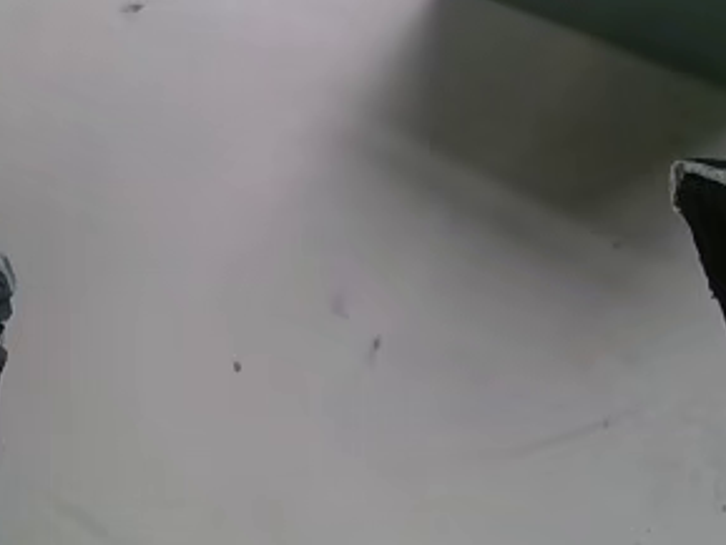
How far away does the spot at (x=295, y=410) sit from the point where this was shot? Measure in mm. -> 184 mm
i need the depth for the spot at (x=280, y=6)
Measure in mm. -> 220 mm
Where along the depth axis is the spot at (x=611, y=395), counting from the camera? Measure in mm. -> 170 mm
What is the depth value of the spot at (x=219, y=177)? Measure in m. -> 0.21 m
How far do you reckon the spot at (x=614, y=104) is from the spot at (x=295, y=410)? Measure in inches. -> 3 in
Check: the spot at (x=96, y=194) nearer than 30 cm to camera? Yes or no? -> yes
